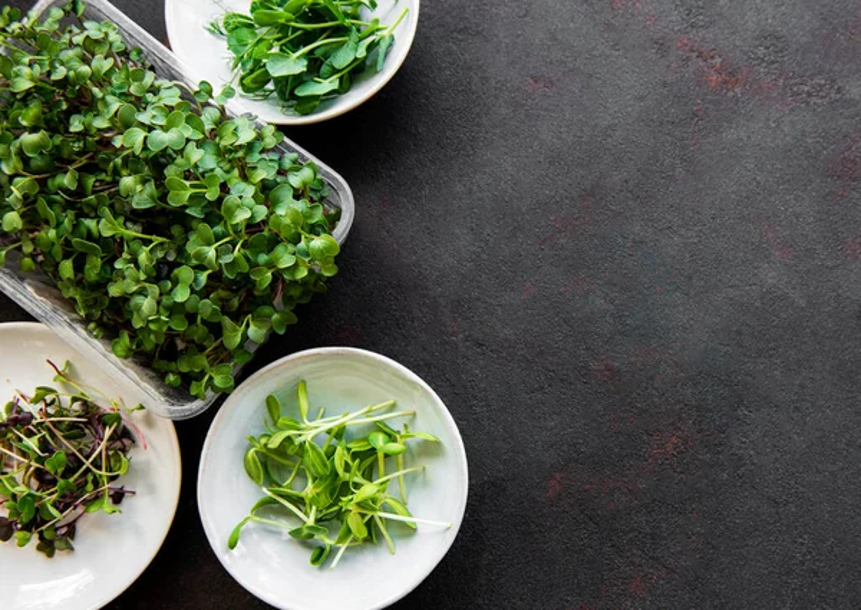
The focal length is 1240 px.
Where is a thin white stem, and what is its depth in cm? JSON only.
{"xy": [405, 518], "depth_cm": 54.8}
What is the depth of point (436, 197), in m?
0.608
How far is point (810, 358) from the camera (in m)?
0.595
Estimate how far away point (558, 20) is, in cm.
60.7
